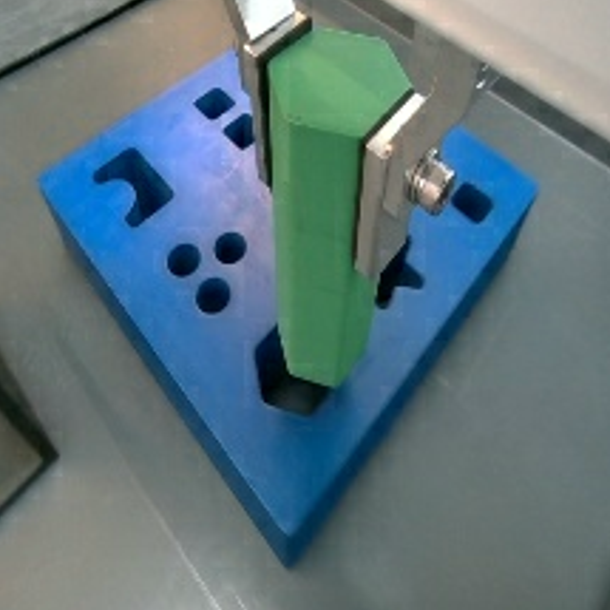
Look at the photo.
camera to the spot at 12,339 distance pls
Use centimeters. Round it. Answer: About 28 centimeters
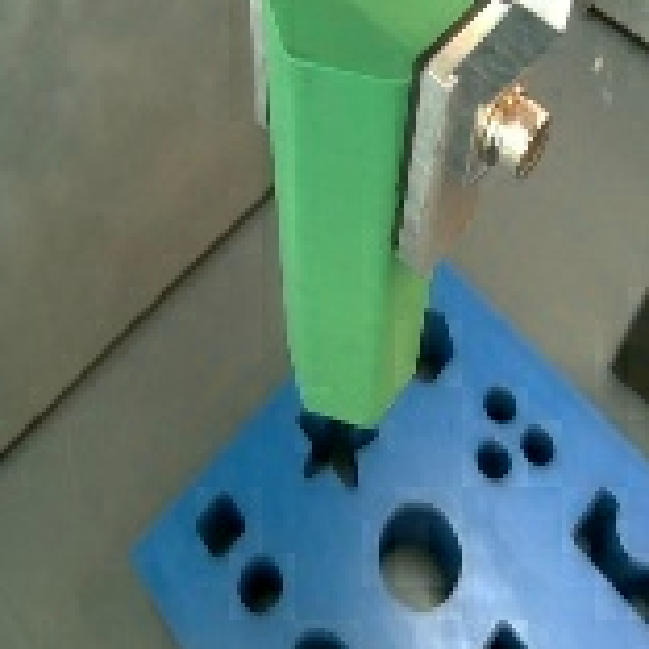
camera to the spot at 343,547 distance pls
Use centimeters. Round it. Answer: About 34 centimeters
